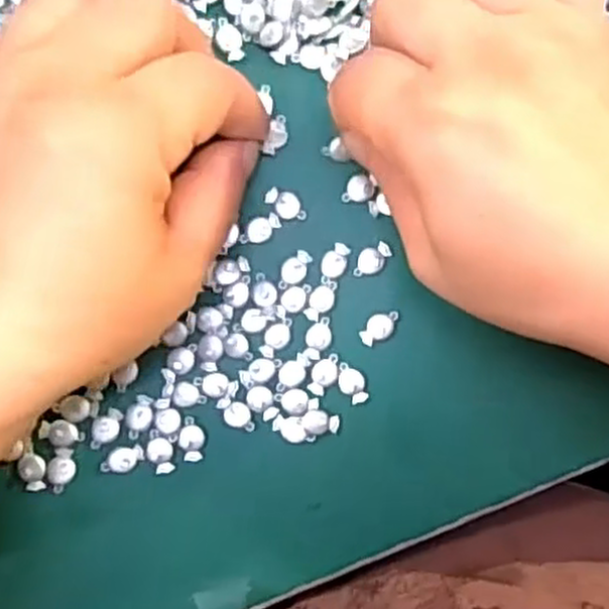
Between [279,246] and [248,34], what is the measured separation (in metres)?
0.069

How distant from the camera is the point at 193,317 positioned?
25.9 centimetres

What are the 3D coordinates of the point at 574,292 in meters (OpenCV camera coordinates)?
(0.068, -0.003, 0.189)

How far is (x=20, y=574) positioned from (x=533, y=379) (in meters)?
0.180

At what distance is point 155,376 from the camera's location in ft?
0.848

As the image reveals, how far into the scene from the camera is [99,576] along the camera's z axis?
25.9 cm

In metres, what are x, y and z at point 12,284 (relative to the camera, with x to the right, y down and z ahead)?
(-0.067, -0.004, 0.190)

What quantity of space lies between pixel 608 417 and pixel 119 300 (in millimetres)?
160

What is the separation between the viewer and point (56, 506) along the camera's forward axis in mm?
260

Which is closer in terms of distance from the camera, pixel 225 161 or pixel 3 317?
pixel 3 317

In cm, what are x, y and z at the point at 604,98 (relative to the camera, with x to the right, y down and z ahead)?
(7.7, -5.2, 19.4)

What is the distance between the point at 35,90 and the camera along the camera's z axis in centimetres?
19.3

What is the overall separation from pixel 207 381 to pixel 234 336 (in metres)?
0.017

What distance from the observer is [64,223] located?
189 mm

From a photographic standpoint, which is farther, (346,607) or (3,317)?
(346,607)

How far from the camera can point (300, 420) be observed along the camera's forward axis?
0.256 metres

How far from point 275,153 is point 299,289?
0.045 metres

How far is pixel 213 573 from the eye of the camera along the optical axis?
0.257 metres

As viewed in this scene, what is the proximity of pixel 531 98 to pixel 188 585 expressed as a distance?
0.604 feet

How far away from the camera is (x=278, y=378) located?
25.7cm
